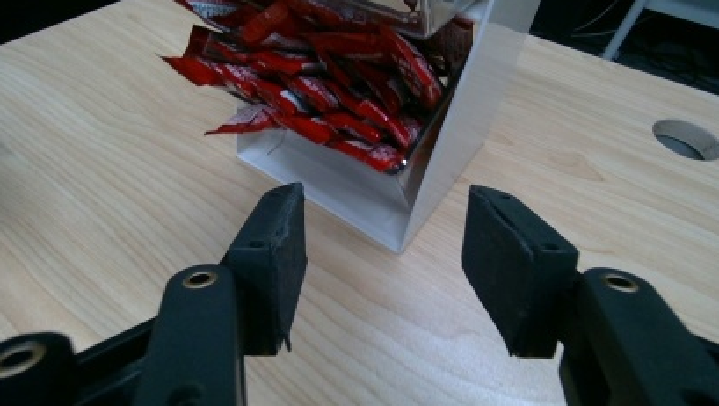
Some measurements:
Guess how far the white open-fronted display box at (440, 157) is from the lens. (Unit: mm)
191 mm or so.

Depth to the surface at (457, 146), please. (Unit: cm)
21.4 cm, roughly.

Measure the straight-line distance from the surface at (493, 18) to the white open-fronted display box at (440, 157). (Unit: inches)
approx 2.6 in

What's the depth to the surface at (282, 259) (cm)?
Estimated at 7.9 cm.

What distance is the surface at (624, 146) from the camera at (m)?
Depth: 0.297 m.

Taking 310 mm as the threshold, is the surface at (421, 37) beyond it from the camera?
Nope

